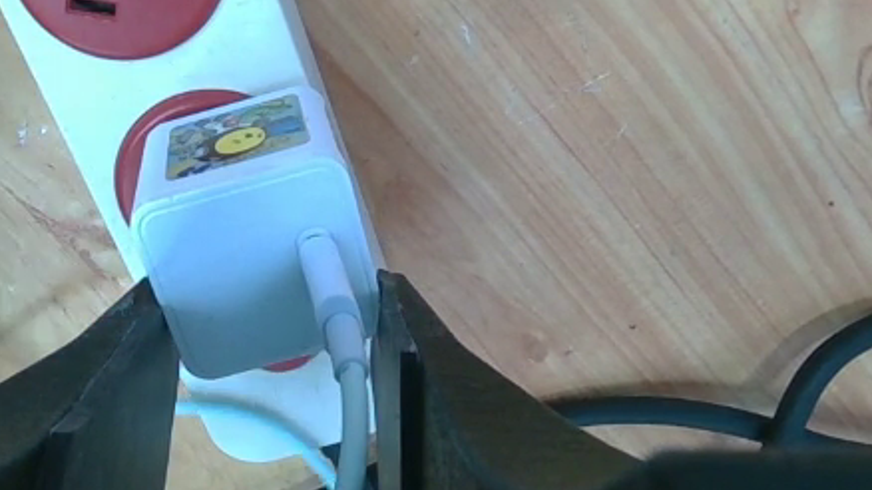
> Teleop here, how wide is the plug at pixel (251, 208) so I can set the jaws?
Roughly 0.032 m.
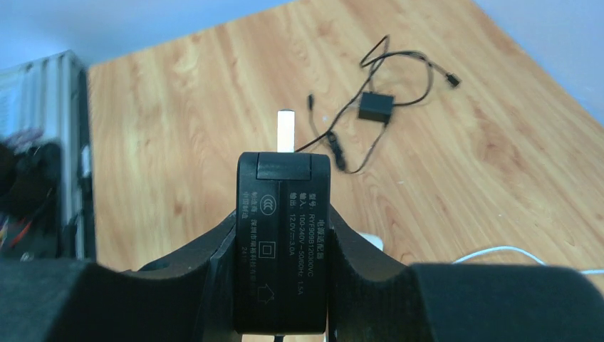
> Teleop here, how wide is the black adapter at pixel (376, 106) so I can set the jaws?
Roughly 0.047 m.
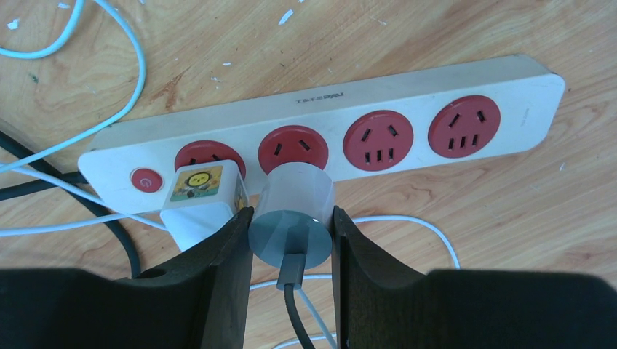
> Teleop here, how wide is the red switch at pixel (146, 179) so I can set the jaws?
Roughly 0.016 m.
